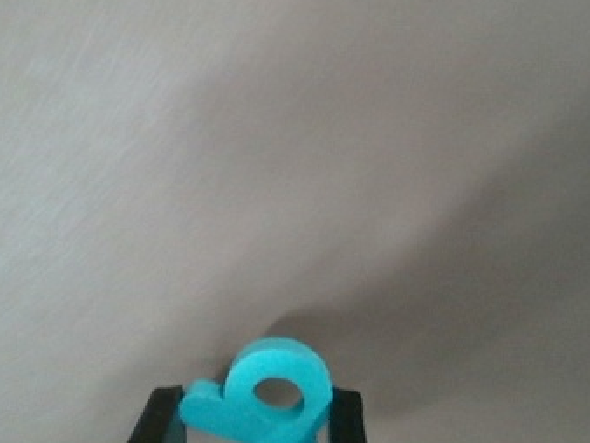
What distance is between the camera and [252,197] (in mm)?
171

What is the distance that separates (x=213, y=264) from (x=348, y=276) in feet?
0.113

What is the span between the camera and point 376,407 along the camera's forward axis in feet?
0.591

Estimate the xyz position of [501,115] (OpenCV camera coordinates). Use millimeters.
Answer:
(51, -26, 166)

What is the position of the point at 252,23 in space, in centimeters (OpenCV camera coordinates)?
(-1.0, -4.9, 16.4)

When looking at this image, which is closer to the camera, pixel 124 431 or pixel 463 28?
pixel 463 28

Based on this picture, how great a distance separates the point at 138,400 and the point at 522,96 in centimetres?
12.6

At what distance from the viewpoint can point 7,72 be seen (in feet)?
0.550

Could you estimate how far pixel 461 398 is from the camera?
17.9 cm

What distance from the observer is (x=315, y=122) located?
0.168 metres

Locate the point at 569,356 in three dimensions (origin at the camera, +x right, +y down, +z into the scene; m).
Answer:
(0.072, 0.035, 0.176)

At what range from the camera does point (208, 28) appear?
0.164 metres

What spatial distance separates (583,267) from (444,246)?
0.036 metres

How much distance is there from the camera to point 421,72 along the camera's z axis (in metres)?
0.165

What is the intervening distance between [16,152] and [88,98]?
0.023m

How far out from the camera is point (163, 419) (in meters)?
0.145

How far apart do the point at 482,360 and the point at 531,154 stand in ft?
0.180

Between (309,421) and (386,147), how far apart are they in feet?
0.222

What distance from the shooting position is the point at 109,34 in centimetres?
16.5
